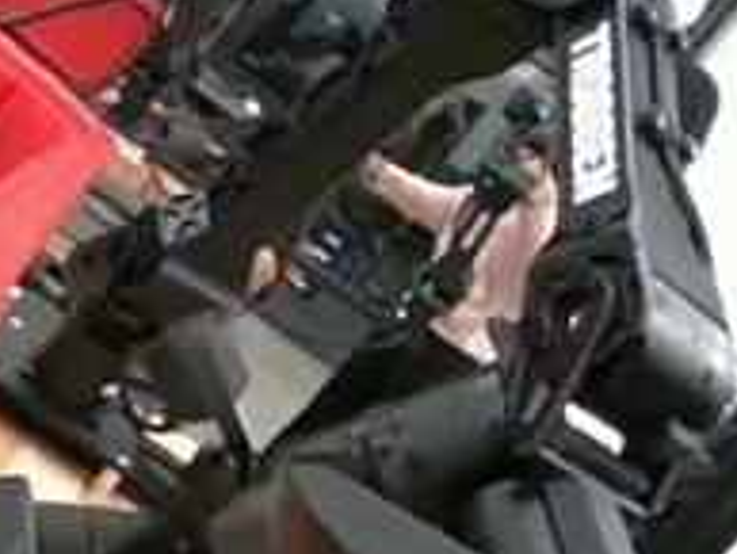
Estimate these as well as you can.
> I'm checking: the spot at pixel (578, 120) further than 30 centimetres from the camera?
Yes
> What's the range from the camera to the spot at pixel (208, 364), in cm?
~56.6 centimetres
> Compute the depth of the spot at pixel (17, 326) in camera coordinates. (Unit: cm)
~83.4 centimetres
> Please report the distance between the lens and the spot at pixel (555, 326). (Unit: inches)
~20.1 inches
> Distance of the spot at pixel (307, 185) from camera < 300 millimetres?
No
